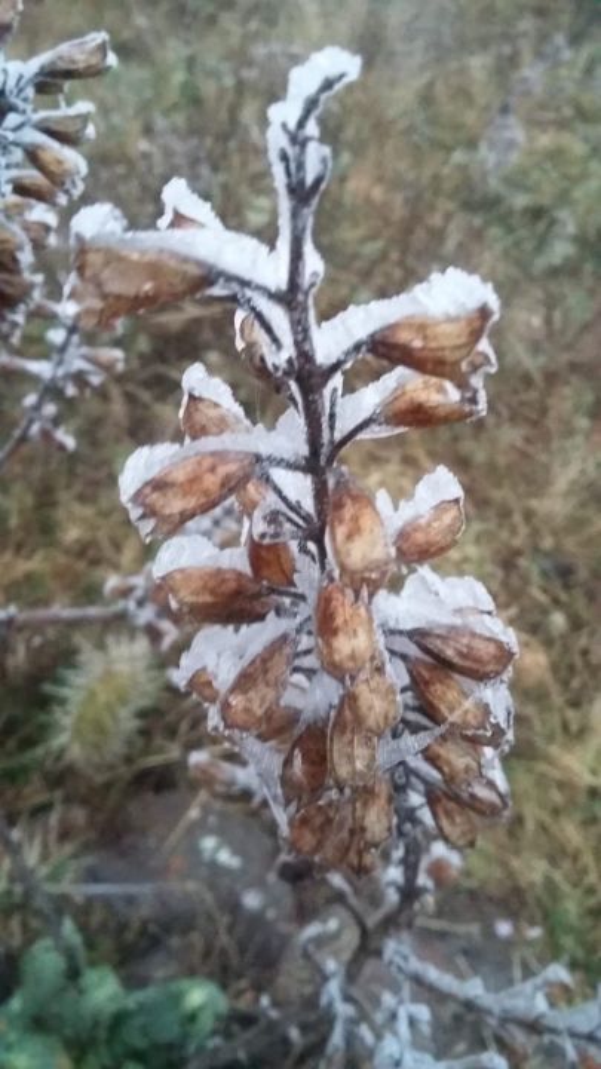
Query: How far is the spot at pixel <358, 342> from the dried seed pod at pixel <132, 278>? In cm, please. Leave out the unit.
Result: 2.2
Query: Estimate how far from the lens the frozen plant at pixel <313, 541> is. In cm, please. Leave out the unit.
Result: 19.0
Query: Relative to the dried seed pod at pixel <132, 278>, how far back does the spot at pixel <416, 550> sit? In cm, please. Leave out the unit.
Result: 3.3
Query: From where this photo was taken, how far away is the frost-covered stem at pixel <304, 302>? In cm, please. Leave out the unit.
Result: 16.7
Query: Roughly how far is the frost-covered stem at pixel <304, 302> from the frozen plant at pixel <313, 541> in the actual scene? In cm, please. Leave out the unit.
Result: 3.1
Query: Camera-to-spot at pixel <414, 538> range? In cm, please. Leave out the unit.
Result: 20.0
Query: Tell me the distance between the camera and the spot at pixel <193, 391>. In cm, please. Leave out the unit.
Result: 19.5
